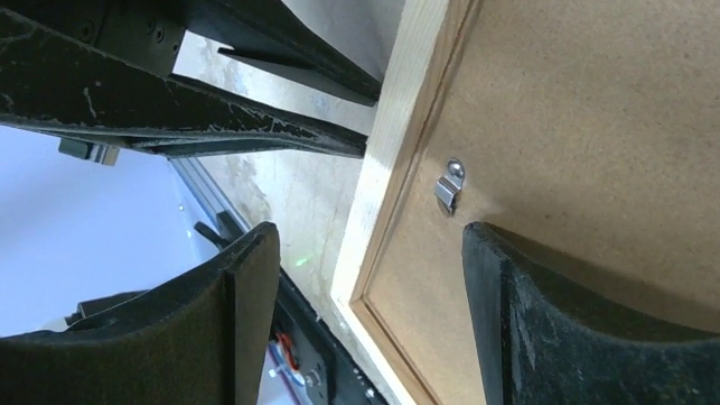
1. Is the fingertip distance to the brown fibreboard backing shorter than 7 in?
yes
